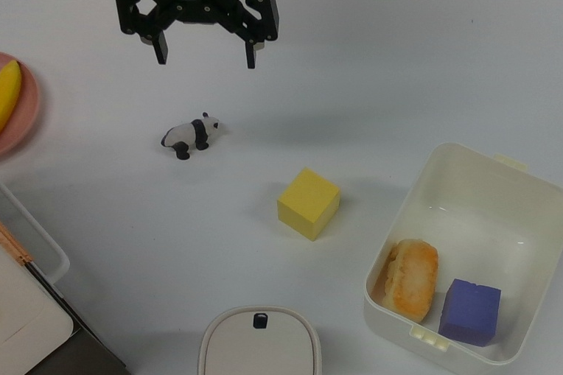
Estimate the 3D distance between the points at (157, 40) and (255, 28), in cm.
9.9
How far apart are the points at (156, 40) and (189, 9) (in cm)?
6.0
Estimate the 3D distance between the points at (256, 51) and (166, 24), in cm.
9.2
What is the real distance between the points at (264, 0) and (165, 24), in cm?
10.0
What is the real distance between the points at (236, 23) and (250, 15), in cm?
2.6
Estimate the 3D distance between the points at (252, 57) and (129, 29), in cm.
12.1
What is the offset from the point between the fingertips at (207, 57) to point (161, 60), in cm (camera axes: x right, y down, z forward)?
-4.5, 0.5, -1.1
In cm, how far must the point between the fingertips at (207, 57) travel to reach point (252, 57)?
5.4
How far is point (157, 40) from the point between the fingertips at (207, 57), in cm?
5.6
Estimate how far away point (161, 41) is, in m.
0.66
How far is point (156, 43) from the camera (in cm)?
65.2
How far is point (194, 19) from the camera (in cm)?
62.1
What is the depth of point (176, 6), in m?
0.59
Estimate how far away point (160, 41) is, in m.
0.66
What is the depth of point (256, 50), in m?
0.66
